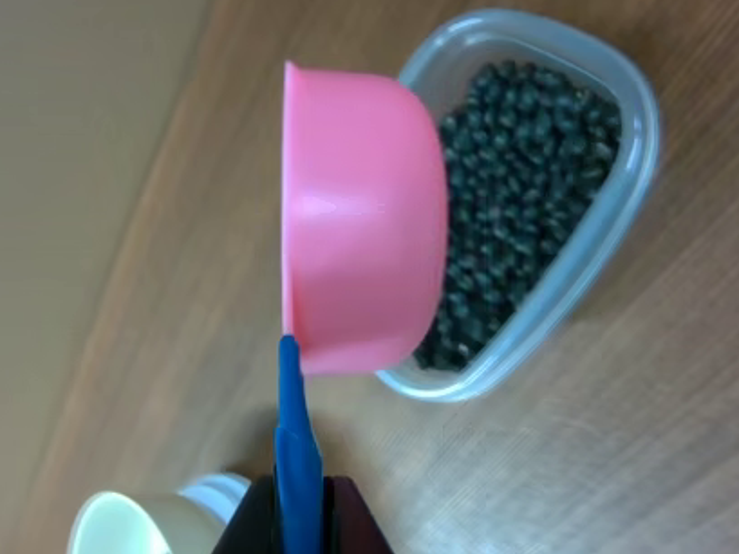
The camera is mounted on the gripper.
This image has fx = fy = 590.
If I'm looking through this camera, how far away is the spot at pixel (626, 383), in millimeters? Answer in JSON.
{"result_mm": 277}
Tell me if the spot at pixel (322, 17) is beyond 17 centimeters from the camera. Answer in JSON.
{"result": true}
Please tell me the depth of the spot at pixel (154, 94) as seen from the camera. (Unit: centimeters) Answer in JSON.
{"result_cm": 50.8}
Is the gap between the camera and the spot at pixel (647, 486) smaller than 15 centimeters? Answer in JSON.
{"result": false}
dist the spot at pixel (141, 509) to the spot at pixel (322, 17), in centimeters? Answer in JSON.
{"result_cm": 34.9}
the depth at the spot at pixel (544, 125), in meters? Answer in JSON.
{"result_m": 0.259}
